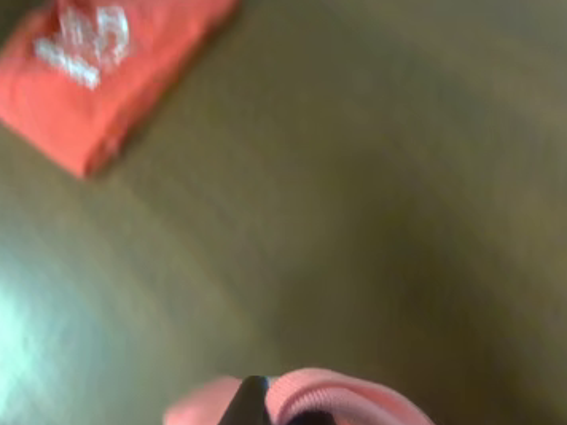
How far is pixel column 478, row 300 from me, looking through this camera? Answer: The z-distance from the camera to pixel column 478, row 300 is 0.380 meters.
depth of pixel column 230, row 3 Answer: Looking through the camera, pixel column 230, row 3 is about 0.545 meters away.
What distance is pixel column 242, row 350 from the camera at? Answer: From the lens, pixel column 242, row 350 is about 0.398 meters away.
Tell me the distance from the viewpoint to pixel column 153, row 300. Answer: In camera coordinates, pixel column 153, row 300 has a depth of 0.430 meters.
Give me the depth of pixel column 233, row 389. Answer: The camera is separated from pixel column 233, row 389 by 0.384 meters.
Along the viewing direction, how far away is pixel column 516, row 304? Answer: The distance from the camera to pixel column 516, row 304 is 0.373 meters.
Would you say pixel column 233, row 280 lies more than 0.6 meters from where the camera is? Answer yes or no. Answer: No.
